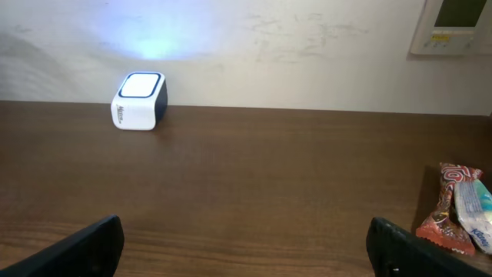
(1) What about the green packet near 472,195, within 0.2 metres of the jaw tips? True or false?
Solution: false
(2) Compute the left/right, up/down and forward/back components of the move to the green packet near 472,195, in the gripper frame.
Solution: right: 0.259 metres; down: 0.105 metres; forward: 0.159 metres
